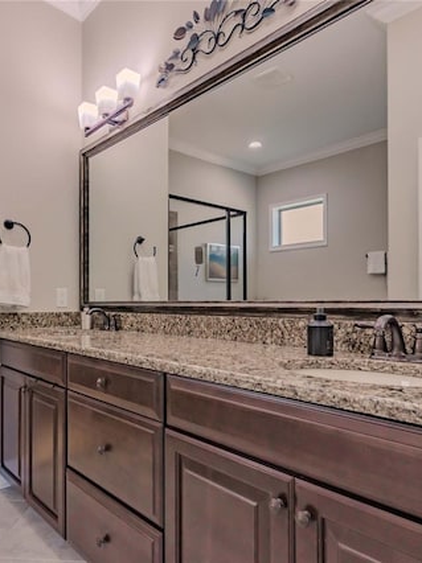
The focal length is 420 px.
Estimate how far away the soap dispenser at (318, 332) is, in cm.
129.2
